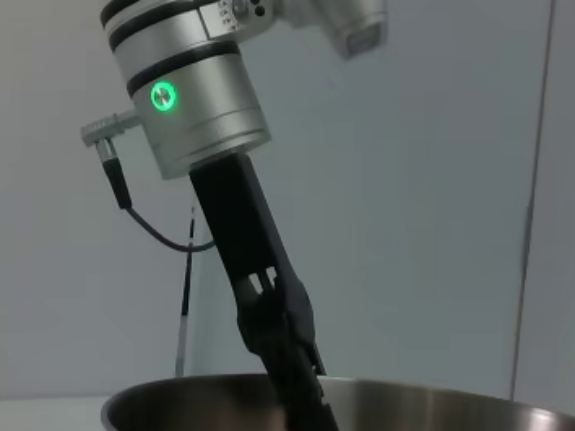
Guess how far point (501, 41) is from the lens.
Somewhere near 75.2 centimetres.
Distance from camera: which is greater, point (299, 69) or point (546, 360)?
Looks like point (299, 69).
More than 35 centimetres between the camera and point (437, 348)? (yes/no)
Yes.
distance from camera to point (471, 269)?
75.3 centimetres, roughly.
What distance is there between point (501, 41) and point (471, 269)?
Somewhere around 17.1 centimetres.
From this vantage point, how far off is point (431, 173)?
Depth: 78.9 centimetres.
